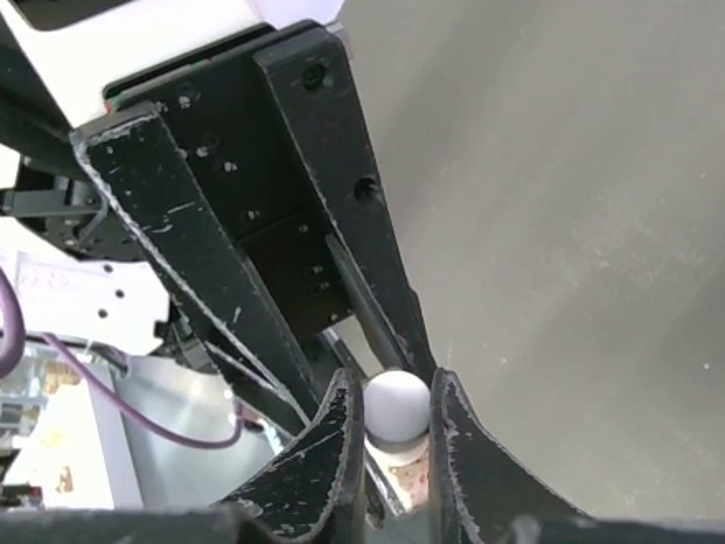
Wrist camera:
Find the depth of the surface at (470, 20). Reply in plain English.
Looking through the camera, the surface at (470, 20) is about 56.7cm away.

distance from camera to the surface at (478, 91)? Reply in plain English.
The camera sees the surface at (478, 91) at a depth of 54.1cm.

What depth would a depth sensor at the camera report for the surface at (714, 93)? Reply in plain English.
From the viewpoint of this photo, the surface at (714, 93) is 39.0cm away.

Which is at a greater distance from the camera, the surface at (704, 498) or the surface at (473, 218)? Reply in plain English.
Of the surface at (704, 498) and the surface at (473, 218), the camera is farther from the surface at (473, 218).

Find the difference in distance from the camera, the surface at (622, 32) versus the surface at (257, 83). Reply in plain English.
Relative to the surface at (257, 83), the surface at (622, 32) is further back by 27.6cm.

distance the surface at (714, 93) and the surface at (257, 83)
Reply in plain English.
A string stretched from the surface at (714, 93) to the surface at (257, 83) would measure 33.5cm.

